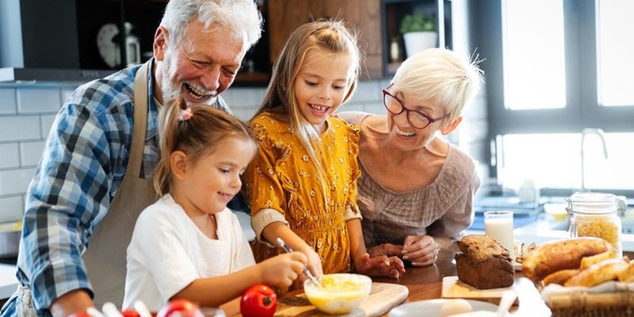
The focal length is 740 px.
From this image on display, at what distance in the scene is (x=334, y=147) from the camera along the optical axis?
2338 mm

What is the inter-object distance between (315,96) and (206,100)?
1.06 feet

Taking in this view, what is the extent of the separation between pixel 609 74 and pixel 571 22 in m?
0.43

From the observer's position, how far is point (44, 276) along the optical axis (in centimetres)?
159

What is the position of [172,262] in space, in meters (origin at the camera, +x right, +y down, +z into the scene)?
(-0.33, 0.24, 1.68)

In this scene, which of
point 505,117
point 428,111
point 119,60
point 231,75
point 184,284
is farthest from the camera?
point 505,117

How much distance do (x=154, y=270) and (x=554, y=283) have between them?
0.88 metres

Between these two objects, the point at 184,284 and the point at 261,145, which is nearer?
the point at 184,284

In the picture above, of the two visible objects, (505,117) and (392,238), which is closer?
(392,238)

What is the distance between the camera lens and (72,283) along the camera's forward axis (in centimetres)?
159

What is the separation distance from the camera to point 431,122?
2.38m

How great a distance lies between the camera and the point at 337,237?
2264 mm

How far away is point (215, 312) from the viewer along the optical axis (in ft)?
4.38

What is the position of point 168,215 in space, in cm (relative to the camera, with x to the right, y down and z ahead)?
(-35, 13, 176)

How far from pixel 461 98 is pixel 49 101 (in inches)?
84.3

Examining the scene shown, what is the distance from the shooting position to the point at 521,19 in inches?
210

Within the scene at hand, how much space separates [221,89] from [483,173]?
3.72 metres

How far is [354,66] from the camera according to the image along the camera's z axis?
227 cm

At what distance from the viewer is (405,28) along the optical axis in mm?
4512

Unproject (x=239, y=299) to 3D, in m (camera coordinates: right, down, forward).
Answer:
(-0.18, 0.33, 1.75)

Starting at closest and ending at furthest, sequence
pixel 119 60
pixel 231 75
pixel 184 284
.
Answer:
pixel 184 284 < pixel 231 75 < pixel 119 60

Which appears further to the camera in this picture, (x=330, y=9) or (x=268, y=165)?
(x=330, y=9)

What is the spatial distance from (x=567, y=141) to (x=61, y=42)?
11.6 ft
